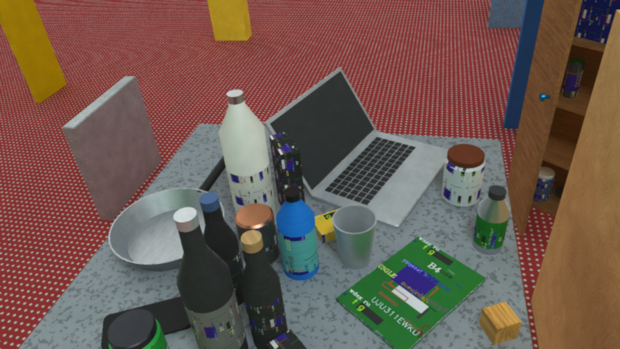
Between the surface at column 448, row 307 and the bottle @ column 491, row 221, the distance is 18 cm.
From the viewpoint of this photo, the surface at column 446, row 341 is 79 cm away.
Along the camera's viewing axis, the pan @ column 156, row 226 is 107 cm out.
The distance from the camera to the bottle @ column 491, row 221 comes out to 89 cm.
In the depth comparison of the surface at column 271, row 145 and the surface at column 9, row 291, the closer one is the surface at column 271, row 145.
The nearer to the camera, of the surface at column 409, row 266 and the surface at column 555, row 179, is the surface at column 409, row 266.
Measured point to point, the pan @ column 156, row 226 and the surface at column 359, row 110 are 59 cm apart.
